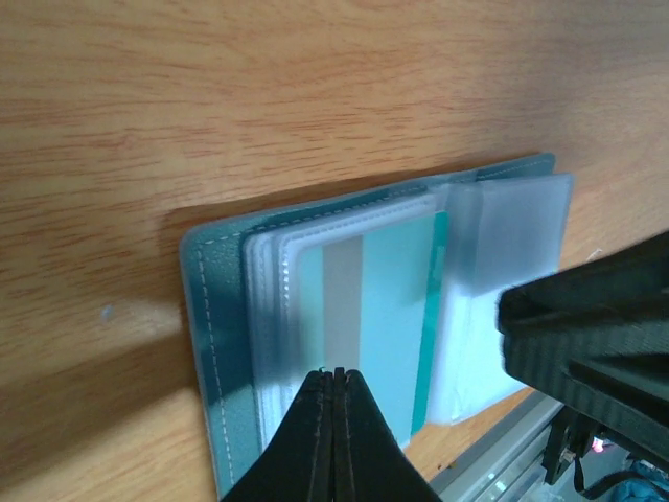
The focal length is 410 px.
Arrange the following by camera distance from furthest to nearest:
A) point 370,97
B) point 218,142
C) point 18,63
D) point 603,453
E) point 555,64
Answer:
point 603,453 → point 555,64 → point 370,97 → point 218,142 → point 18,63

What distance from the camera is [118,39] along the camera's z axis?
0.067 metres

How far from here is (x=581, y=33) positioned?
0.160m

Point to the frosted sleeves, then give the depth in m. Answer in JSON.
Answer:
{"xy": [502, 241], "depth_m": 0.139}

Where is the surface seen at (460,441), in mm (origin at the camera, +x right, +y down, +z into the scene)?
(67, 101, 211)

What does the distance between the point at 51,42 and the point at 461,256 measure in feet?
0.378

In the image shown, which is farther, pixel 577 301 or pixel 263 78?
pixel 577 301

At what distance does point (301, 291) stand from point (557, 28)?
0.139 meters

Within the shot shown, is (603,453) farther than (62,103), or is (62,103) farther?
(603,453)

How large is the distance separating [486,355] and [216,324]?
0.108m

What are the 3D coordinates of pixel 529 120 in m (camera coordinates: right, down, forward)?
(0.076, -0.049, 0.156)

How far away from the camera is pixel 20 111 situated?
62 mm

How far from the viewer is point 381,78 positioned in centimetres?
10.4

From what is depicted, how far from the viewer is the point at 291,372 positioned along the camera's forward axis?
0.101 meters

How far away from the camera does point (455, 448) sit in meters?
0.209

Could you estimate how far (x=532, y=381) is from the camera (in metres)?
0.111

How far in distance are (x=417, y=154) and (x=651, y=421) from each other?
3.62 inches

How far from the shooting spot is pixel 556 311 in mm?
115
